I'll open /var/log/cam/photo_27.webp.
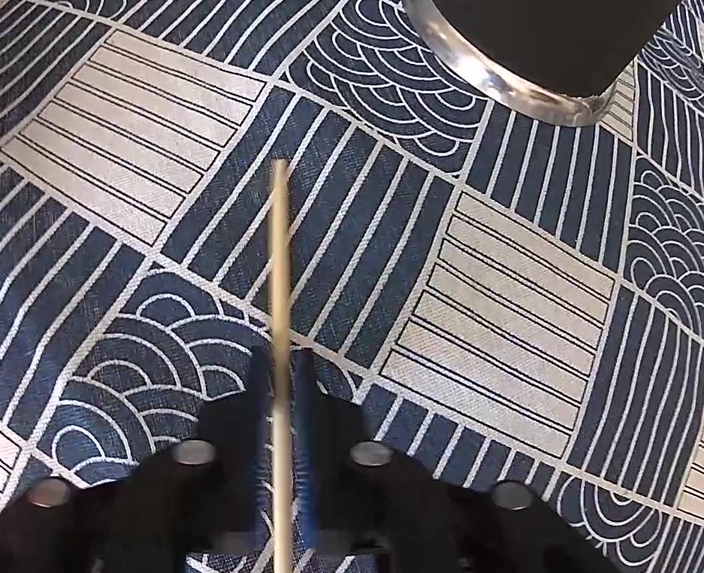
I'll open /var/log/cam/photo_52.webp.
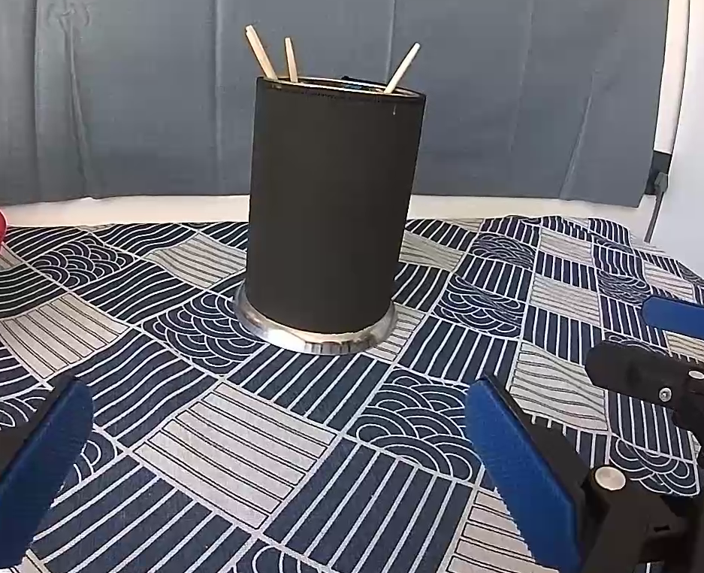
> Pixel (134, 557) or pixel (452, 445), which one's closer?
Looks like pixel (134, 557).
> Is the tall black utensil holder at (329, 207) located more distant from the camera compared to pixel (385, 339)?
No
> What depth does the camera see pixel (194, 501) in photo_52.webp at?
Maybe 17.9 centimeters.
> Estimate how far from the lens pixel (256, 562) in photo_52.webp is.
15.9 centimeters, roughly.
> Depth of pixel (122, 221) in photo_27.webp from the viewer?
13.0 centimeters or so.
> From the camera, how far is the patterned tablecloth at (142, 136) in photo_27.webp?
I'd say 13.9 centimeters.
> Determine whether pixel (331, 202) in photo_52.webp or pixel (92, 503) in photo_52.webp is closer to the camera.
Pixel (92, 503) in photo_52.webp is closest.
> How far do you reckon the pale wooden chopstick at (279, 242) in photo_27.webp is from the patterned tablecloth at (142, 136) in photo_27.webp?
Looks like 6.2 centimeters.
